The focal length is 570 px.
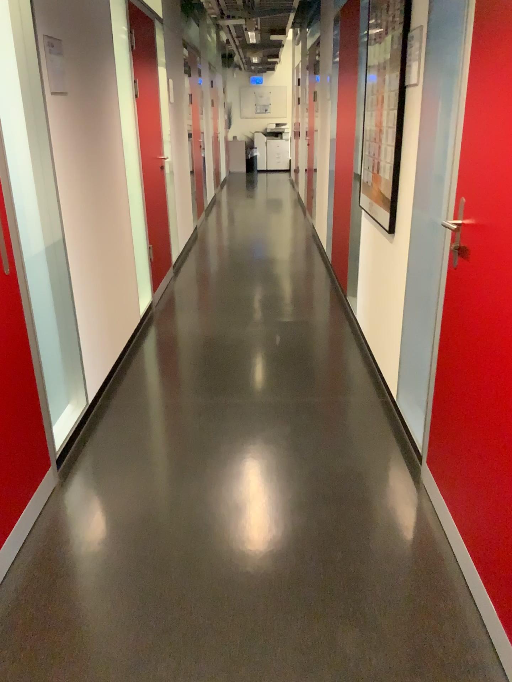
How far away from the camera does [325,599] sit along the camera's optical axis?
5.77ft

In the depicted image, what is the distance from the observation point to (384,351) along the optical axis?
300 cm

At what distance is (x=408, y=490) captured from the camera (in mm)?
2254

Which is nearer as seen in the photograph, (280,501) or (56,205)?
(280,501)

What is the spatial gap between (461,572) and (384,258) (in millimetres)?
1667

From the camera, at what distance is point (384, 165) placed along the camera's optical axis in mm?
2738

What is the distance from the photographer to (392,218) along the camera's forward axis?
2.72m

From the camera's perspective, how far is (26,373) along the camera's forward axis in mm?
2045

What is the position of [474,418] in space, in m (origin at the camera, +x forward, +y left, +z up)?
(1.73, -0.67, -0.26)

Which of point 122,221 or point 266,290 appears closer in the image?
point 122,221

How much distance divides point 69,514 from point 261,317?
2360 millimetres

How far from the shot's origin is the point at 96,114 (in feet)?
9.73

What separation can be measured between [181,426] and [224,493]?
1.92 feet

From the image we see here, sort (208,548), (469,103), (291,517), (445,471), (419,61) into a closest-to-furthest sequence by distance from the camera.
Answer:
(469,103) < (445,471) < (208,548) < (291,517) < (419,61)

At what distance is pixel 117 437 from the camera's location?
8.80 feet

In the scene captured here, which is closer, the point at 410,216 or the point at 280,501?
the point at 280,501

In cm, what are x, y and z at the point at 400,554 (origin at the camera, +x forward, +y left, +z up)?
(193, -49, -75)

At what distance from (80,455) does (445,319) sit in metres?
1.67

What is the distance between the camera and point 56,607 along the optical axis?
5.73 feet

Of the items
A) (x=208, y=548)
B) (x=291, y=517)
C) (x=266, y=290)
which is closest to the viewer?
(x=208, y=548)

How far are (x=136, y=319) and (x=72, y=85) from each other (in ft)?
5.40

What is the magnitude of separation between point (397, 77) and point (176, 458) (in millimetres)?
1944

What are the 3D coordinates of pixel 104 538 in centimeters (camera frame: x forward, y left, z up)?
(203, 54, -73)
